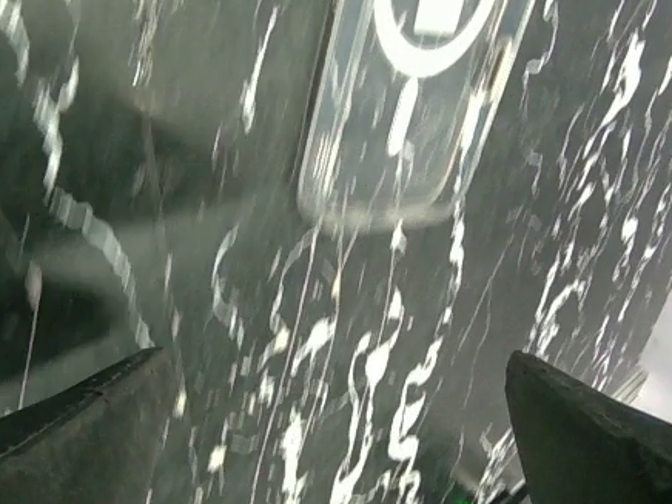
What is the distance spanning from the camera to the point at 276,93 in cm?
15.8

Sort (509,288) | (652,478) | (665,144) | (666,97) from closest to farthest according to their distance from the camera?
(652,478) < (509,288) < (666,97) < (665,144)

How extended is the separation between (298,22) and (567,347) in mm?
356

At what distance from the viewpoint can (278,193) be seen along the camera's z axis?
17.4cm

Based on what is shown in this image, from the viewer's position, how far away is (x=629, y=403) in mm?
700

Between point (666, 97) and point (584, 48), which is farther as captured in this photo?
point (666, 97)

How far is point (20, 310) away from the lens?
136 millimetres

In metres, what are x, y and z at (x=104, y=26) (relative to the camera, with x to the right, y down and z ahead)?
(-0.046, -0.044, 0.122)

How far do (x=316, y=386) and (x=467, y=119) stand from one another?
0.375ft

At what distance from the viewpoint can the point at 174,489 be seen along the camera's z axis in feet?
0.658

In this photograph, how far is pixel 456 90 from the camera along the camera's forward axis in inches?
8.20

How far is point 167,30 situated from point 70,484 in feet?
0.303

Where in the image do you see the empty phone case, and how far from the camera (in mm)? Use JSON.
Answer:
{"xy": [418, 56], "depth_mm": 188}

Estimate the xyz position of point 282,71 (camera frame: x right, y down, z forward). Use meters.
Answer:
(-0.013, -0.046, 0.156)

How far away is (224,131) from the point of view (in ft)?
0.500

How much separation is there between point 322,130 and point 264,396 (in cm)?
9.6

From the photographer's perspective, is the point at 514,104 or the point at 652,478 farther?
the point at 514,104

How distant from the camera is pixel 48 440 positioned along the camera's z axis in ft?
0.295
